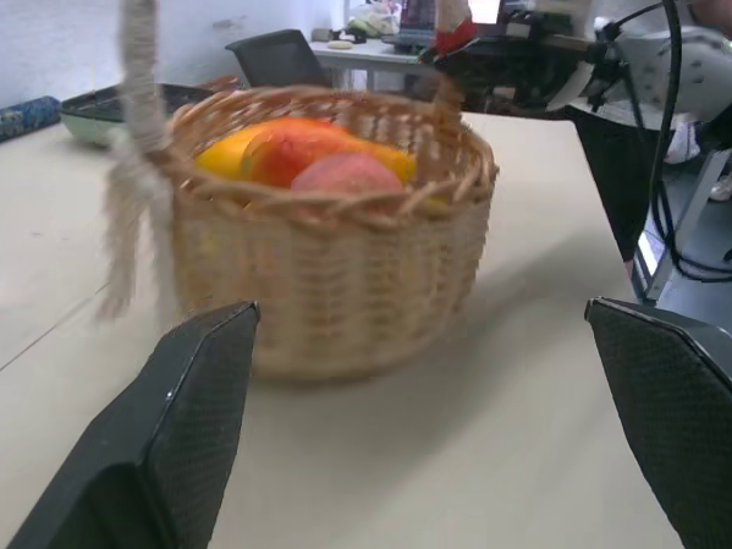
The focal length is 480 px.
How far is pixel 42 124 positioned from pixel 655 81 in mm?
725

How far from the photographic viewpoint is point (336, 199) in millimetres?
197

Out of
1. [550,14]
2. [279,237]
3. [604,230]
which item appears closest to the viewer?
[279,237]

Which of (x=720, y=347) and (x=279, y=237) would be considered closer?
(x=720, y=347)

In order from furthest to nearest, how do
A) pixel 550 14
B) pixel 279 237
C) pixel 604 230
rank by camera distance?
pixel 604 230 > pixel 550 14 > pixel 279 237

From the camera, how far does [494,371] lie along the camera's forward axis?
28.3cm

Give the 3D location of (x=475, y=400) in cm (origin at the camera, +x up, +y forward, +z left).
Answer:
(-6.9, 26.4, -6.1)

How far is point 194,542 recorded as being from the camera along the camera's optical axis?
6.5cm

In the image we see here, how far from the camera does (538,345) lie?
0.304m

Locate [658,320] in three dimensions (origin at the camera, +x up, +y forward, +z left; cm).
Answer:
(-0.8, 7.9, -4.9)

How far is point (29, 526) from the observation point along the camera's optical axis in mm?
51

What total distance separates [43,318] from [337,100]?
0.256m

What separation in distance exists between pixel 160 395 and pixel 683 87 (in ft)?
1.227

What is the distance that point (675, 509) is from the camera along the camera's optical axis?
72 millimetres

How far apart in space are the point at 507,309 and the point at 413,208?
156mm

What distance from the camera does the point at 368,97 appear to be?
0.355 m

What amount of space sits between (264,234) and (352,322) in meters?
0.063

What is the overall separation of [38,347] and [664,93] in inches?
17.20

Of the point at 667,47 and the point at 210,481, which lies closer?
the point at 210,481

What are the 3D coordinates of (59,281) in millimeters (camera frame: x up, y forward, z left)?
(-6, 359, 230)

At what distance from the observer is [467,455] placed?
9.30 inches

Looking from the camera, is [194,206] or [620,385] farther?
[194,206]

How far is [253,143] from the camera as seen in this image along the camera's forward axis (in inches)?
11.08
